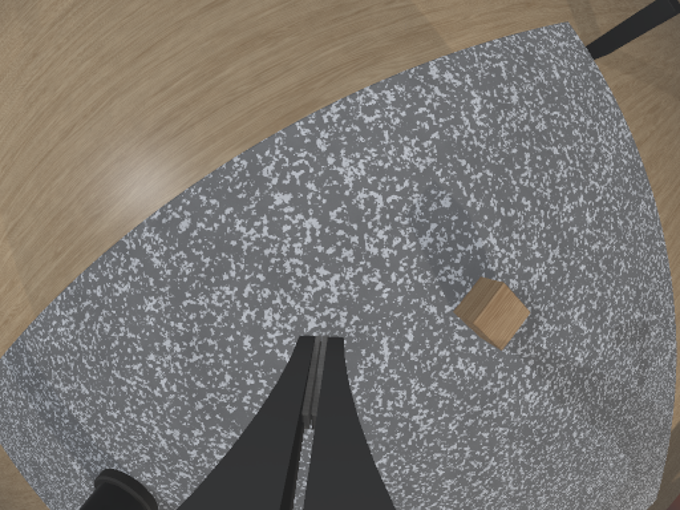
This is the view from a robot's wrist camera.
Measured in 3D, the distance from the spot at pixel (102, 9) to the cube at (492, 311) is 162.2 centimetres.
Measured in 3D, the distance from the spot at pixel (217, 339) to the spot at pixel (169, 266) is 7.7 centimetres.
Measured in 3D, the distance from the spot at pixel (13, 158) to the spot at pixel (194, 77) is 92.4 centimetres.
